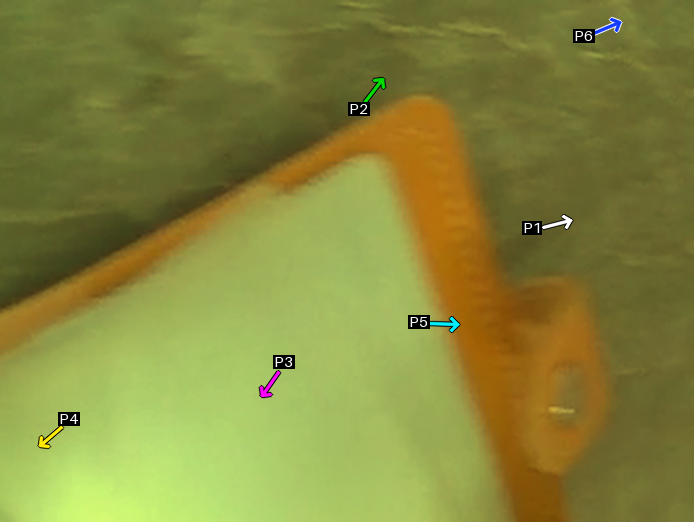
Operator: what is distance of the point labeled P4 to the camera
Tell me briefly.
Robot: 0.131 m or so.
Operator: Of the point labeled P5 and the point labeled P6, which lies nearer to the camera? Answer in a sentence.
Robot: The point labeled P5 is closer.
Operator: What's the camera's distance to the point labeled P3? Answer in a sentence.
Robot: Its depth is about 0.144 m.
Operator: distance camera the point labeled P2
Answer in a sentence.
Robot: The depth is 0.166 m.
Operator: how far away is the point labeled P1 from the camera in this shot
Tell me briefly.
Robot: 0.191 m.
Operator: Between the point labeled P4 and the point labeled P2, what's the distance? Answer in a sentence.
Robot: That's roughly 0.076 m.
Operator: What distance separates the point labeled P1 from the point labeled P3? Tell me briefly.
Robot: Somewhere around 0.076 m.
